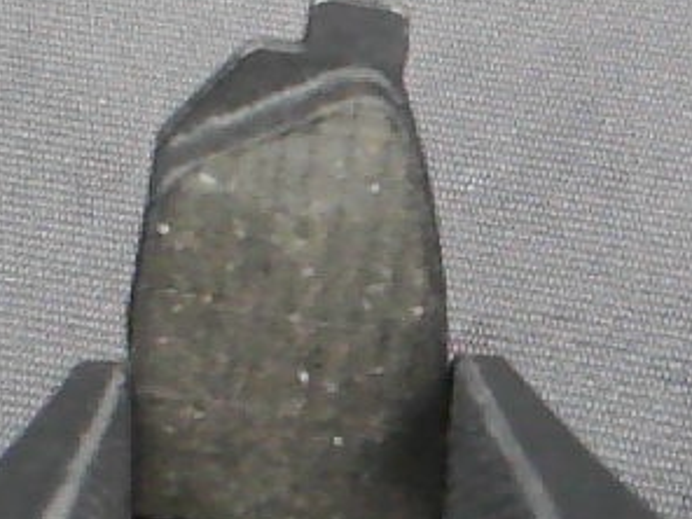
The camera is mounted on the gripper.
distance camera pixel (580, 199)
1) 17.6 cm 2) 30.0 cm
2) 30.0 cm
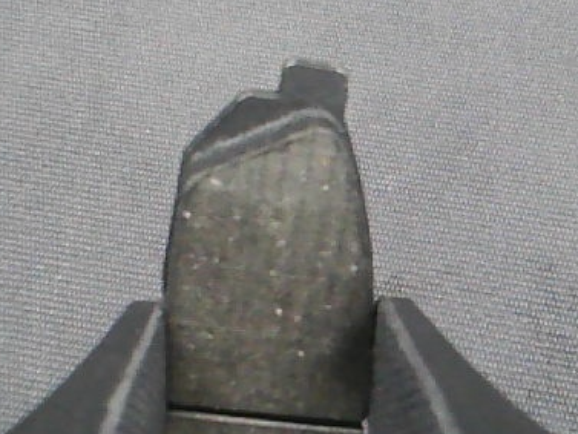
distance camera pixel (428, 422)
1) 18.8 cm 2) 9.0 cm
2) 9.0 cm
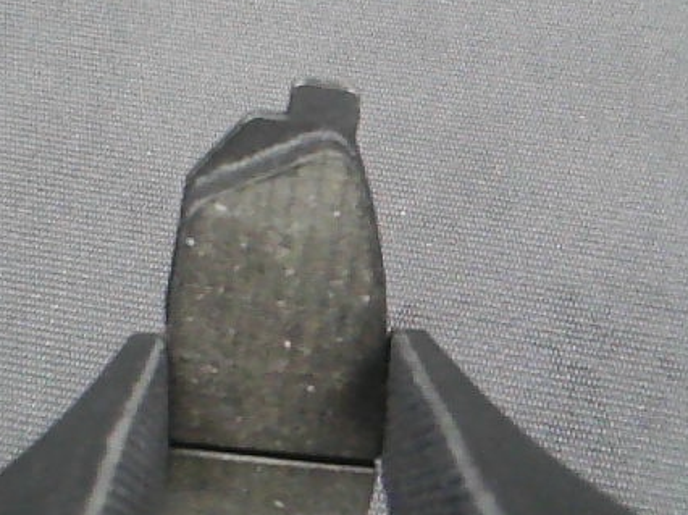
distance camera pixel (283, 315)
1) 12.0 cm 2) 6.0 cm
1) 12.0 cm
